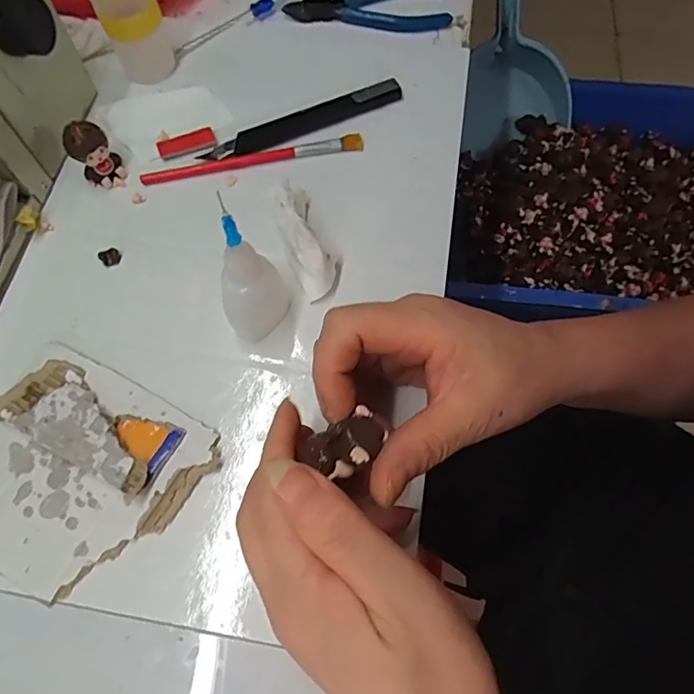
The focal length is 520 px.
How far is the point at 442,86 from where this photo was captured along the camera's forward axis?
365 millimetres

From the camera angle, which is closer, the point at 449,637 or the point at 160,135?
the point at 449,637

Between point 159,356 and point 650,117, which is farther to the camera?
point 650,117

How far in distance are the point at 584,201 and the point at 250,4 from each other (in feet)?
1.608

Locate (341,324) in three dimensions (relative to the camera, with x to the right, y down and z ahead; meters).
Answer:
(-0.002, -0.009, 0.207)

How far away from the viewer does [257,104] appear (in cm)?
36.3

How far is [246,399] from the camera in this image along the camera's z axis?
27.6cm

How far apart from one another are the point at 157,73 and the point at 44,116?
9.0 centimetres

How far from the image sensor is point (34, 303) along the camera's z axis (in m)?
0.300

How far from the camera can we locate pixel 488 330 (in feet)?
0.729

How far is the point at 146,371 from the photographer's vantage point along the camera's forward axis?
28.2 cm

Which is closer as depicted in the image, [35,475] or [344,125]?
[35,475]

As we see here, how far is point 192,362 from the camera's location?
0.285 m

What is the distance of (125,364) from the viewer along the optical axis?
28.3cm

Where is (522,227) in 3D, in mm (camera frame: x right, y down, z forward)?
(236, -161, 695)

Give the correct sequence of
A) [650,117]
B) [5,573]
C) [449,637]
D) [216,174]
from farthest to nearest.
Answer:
[650,117] > [216,174] > [5,573] > [449,637]

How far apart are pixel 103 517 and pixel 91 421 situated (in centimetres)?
4.8

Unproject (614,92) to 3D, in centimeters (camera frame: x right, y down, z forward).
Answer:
(38.4, -36.5, 74.3)

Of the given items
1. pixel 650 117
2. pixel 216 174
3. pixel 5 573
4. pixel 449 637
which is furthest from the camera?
pixel 650 117

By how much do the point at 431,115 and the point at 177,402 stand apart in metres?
0.252

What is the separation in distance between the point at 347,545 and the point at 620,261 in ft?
2.235

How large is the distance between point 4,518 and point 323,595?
0.571ft

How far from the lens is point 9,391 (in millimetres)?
272
